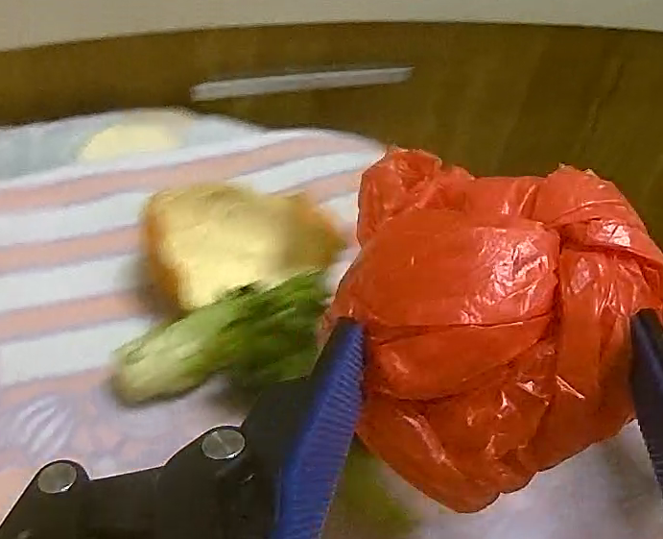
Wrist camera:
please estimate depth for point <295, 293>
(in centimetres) 23.7 centimetres.
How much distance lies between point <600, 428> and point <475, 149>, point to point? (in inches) 15.6 inches.
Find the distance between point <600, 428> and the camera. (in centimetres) 11.9 centimetres.
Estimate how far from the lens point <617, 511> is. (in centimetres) 21.4 centimetres.
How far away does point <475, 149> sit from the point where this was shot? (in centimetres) 48.6 centimetres.
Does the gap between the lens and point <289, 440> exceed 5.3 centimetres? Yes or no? Yes.
